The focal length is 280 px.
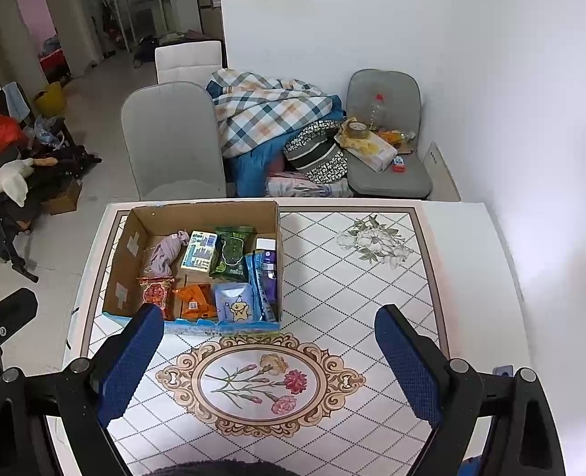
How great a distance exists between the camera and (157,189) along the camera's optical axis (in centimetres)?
107.6

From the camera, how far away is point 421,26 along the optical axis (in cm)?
86.5

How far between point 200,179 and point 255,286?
714mm

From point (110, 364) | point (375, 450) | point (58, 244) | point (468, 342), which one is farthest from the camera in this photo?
point (58, 244)

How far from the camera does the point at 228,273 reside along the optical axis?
1.804 ft

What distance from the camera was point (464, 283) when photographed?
0.602 meters

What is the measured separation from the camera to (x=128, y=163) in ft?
5.828

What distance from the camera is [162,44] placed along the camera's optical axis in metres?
2.783

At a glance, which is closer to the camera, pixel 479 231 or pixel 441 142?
pixel 479 231

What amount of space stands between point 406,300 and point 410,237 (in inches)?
6.63

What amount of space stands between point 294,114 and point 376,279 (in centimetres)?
76.4

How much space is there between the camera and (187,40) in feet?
9.177

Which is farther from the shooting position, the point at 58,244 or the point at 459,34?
the point at 58,244

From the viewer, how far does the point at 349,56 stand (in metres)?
1.050

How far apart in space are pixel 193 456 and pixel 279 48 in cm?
142.0

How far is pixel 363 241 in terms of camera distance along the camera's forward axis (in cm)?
65.1

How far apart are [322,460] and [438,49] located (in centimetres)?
152.2

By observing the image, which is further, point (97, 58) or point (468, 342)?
point (97, 58)

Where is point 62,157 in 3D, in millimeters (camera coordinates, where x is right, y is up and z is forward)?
(-1651, 579, 1441)

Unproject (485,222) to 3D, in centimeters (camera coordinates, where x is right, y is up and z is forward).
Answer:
(59.6, 4.2, 71.0)

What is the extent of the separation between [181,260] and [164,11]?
13.704 ft

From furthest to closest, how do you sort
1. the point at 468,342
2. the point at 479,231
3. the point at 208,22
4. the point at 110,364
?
the point at 208,22, the point at 479,231, the point at 468,342, the point at 110,364

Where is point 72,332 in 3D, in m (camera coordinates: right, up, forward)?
(-0.512, -0.232, 0.478)
